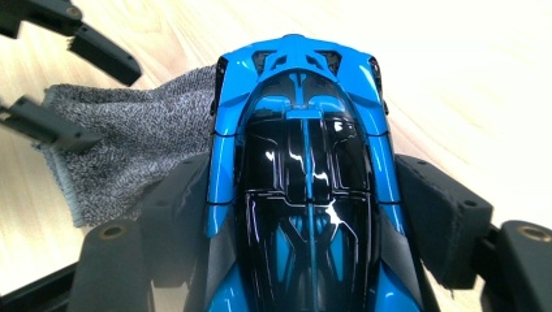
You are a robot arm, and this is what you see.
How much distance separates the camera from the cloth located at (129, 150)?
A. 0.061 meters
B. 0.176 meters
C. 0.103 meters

B

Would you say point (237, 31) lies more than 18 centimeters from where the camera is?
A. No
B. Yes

B

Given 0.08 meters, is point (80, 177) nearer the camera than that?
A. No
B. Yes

A

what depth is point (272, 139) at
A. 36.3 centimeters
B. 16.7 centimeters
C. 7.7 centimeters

C

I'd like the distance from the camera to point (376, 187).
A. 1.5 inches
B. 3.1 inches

B

